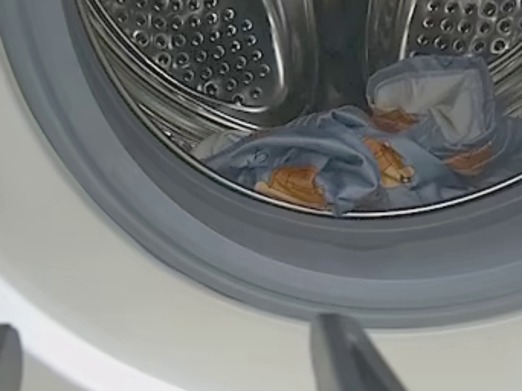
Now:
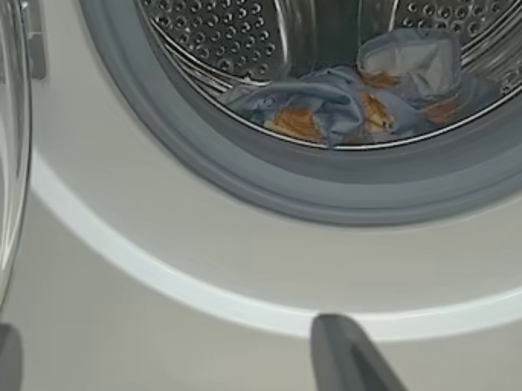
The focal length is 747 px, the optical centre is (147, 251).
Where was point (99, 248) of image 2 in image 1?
[50, 356]
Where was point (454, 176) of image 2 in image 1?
[499, 266]
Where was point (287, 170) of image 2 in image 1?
[286, 260]
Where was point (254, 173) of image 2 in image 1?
[243, 264]
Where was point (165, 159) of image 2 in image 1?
[130, 250]
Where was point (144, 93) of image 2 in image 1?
[98, 171]
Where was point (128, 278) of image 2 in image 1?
[89, 390]
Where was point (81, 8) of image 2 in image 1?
[10, 65]
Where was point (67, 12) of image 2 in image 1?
out of view
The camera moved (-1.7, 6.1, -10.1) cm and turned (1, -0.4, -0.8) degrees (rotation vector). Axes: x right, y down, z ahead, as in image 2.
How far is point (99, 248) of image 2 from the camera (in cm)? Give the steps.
Match in image 1: (50, 356)
Lens distortion: small
With the camera's turn undone = (50, 356) rotated by (-1, 0.4, 0.8) degrees = (54, 368)
Disparity in y = 368 - 248 = 120 px
Pixels from centre = 368 - 251 = 117 px
Depth = (focal length × move down - pixels from centre × move ahead) / disparity = (747 × 6.1 - 117 × (-10.1)) / 120 = (4556.7 - (-1181.7)) / 120 = 5738.4 / 120 = 47.8 cm
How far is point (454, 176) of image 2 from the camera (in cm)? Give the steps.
Match in image 1: (499, 266)
Lens distortion: small
With the camera's turn undone = (499, 266) rotated by (-1, 0.4, 0.8) degrees = (505, 284)
Disparity in y = 284 - 176 = 108 px
Pixels from centre = 284 - 251 = 33 px
Depth = (focal length × move down - pixels from centre × move ahead) / disparity = (747 × 6.1 - 33 × (-10.1)) / 108 = (4556.7 - (-333.3)) / 108 = 4890 / 108 = 45.3 cm
